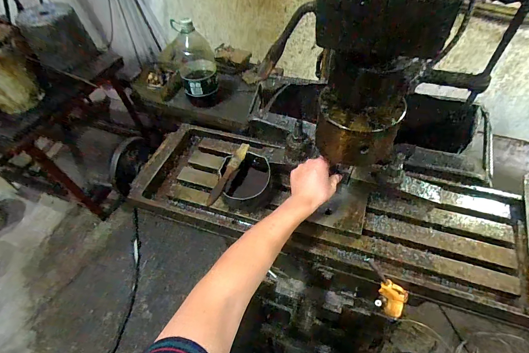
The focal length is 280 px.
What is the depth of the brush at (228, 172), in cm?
52.0
